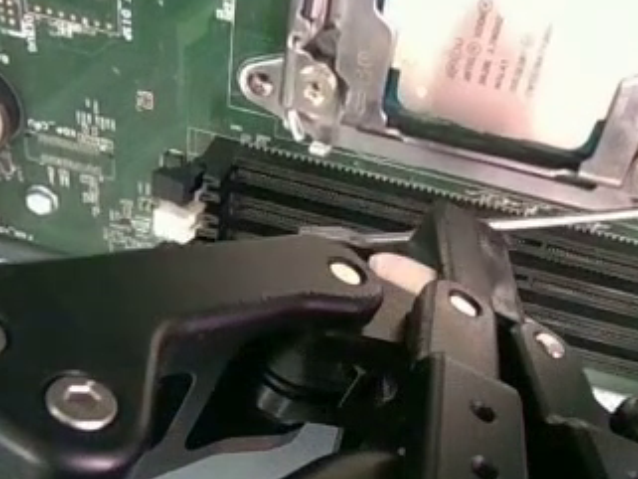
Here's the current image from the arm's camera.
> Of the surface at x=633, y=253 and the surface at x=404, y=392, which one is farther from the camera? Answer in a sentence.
I think the surface at x=633, y=253.
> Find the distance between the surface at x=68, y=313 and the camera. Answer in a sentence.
I'd say 3.2 in.
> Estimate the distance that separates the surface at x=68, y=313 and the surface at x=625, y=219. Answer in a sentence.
I get 5.0 in.
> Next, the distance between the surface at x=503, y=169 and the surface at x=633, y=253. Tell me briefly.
Around 1.4 in, point to point.
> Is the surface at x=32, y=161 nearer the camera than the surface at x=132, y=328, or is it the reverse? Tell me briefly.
The surface at x=132, y=328, it seems.
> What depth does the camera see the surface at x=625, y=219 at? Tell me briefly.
6.6 in or so.
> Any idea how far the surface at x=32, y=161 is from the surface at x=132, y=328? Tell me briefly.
Somewhere around 5.1 in.
